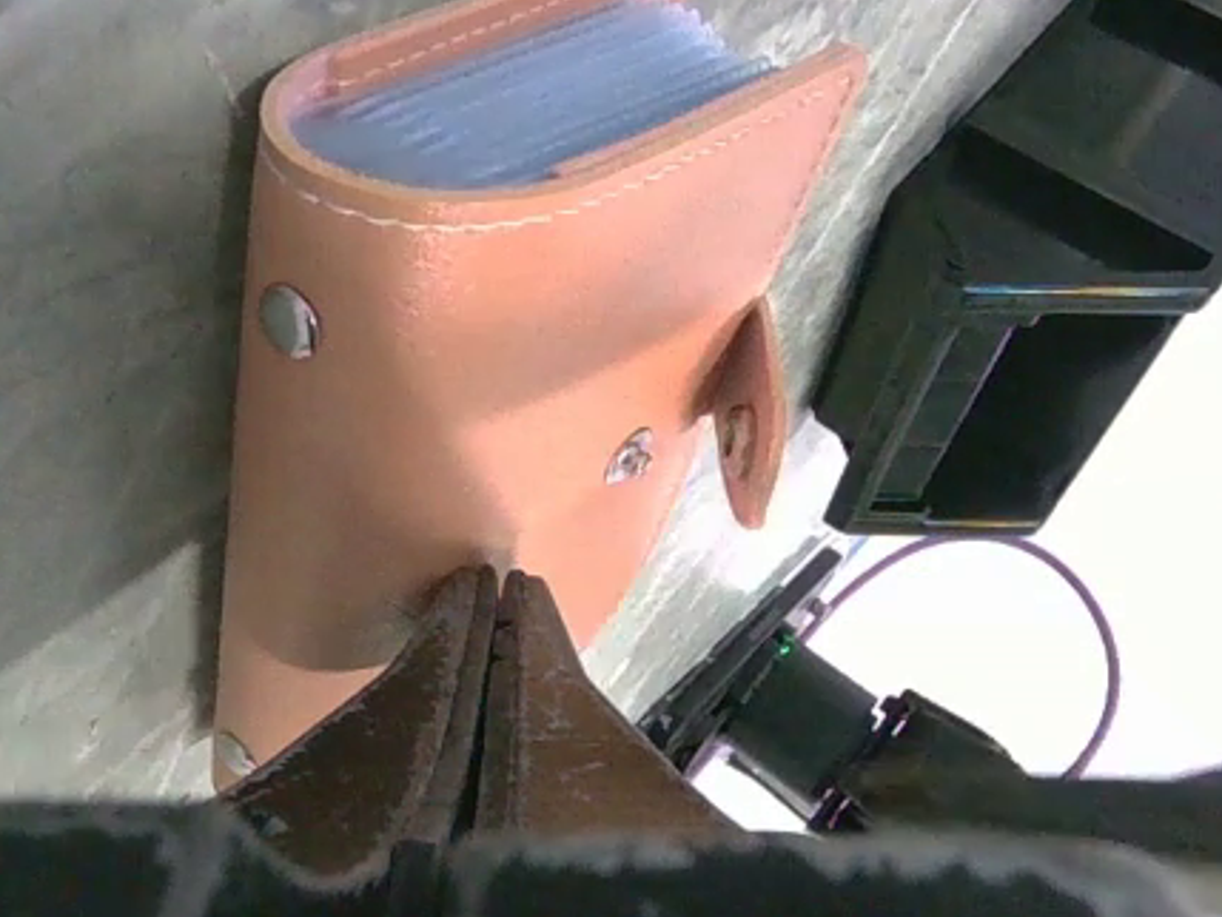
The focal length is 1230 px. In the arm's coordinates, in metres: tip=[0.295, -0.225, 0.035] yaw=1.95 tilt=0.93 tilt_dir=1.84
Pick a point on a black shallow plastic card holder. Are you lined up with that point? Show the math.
Black shallow plastic card holder: pixel (1072, 220)
Spot straight below the gripper: (334, 474)
Error right in the image ≈ 0.205 m
Error up in the image ≈ -0.091 m, ignoring height (the point only appears above the landing spot because of the viewpoint)
Image right, in the arm's axes = (cos(yaw), sin(yaw)) = (cos(1.95), sin(1.95)) = (-0.370, 0.929)
Image up, in the arm's axes = (-sin(yaw), cos(yaw)) = (-0.929, -0.370)
Move = error right · image right + error up · image up = 0.205 · (-0.370, 0.929) + (-0.091) · (-0.929, -0.370) = (0.009, 0.224) m
Goal = tip + move = (0.295, -0.225) + (0.009, 0.224) = (0.304, -0.001) m
Length of the move = √(0.009² + 0.224²) = 0.224 m
Lined up (within 0.02 m)? 0.224 ≥ 0.02, so no
